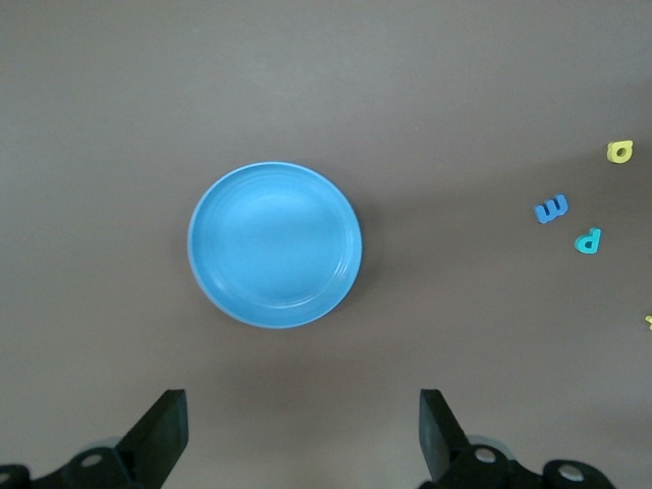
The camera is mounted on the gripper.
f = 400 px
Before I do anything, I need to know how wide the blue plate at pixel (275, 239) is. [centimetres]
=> 20 centimetres
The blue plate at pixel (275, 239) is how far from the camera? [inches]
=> 18 inches
